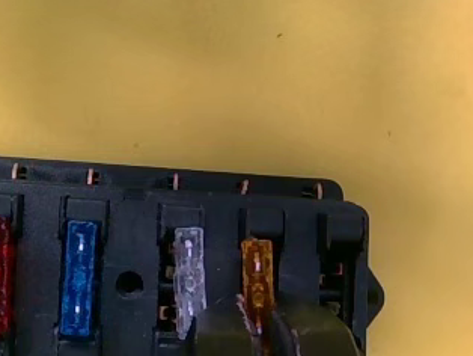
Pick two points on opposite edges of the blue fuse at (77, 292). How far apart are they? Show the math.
Actual size ≈ 2.0 cm
Opposite edges: (75, 337), (82, 222)
Size in pixels = √((82 - 75)² + (337 - 222)²) = 115 px
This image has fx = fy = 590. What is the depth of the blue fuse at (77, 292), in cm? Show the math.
Depth = focal length × actual size / size in pixels = 590 × 2.0 / 115 = 10.3 cm
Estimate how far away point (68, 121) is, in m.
0.13
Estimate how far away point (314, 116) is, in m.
0.14
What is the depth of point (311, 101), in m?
0.14
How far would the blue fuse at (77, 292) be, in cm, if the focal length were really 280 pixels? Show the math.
Depth = focal length × actual size / size in pixels = 280 × 2.0 / 115 = 4.9 cm
